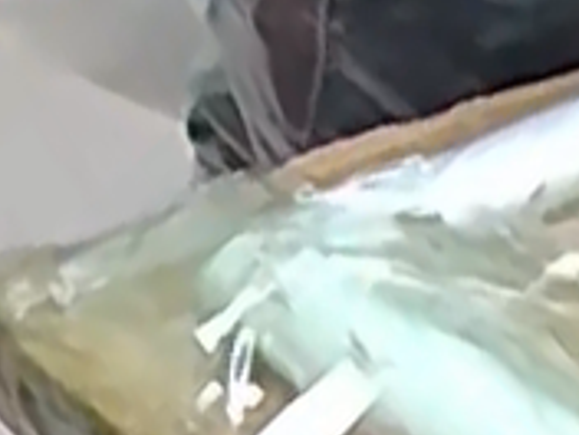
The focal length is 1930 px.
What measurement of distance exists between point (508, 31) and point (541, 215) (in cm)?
11.9

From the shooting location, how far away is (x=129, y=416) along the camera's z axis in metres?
0.33

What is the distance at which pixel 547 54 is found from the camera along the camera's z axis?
0.47 m

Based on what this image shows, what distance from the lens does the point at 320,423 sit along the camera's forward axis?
305 millimetres

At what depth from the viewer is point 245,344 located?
0.32 meters

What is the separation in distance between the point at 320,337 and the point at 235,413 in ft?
0.06

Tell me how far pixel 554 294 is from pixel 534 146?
5.2cm

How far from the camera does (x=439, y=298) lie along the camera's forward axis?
0.33 metres

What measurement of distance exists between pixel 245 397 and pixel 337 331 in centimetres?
1.8

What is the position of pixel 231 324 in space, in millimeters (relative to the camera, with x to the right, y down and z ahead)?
(-10, 18, 327)

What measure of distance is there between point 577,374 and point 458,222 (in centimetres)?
5.1

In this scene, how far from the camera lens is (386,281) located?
0.33 meters

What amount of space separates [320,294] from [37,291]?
0.06 m

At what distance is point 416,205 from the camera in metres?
0.35

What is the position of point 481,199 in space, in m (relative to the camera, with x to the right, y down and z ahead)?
(0.035, -0.003, 0.360)

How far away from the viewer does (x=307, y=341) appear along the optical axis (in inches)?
12.49

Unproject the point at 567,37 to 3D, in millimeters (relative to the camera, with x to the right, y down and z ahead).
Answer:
(67, -43, 468)

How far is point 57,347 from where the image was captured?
34.9cm
